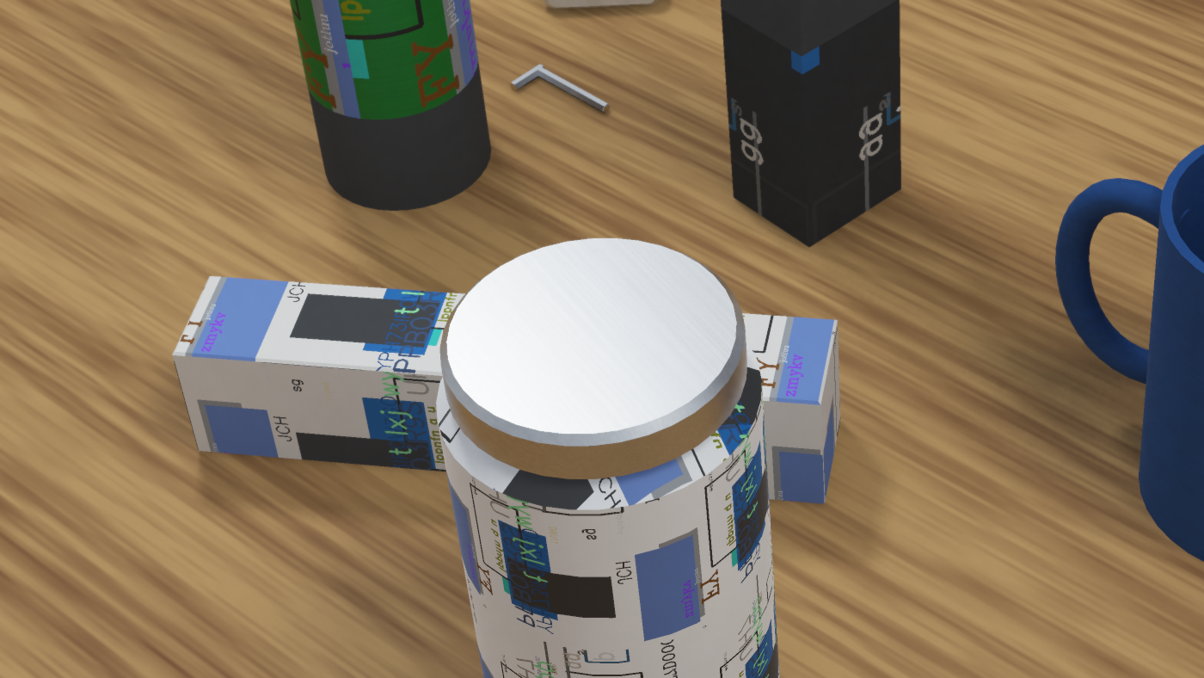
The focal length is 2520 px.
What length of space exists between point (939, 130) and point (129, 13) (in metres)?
0.32

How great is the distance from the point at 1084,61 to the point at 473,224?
230mm

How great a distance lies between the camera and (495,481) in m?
0.60

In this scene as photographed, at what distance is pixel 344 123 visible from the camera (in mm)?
859

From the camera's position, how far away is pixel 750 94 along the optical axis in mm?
826

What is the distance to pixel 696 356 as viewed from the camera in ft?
1.97

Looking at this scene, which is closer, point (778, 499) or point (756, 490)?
point (756, 490)

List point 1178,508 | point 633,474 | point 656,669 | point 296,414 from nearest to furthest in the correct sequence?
point 633,474
point 656,669
point 1178,508
point 296,414

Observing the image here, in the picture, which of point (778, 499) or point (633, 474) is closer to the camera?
point (633, 474)

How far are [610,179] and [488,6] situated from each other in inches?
4.74

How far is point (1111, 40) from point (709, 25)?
14.8cm

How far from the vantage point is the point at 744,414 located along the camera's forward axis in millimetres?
611

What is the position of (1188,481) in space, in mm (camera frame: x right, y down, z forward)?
(166, 40, 713)

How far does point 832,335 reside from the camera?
74.9 centimetres

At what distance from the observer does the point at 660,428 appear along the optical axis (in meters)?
0.59

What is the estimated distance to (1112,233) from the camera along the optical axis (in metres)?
0.84

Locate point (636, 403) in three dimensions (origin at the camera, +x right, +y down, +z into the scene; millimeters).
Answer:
(8, 15, 591)
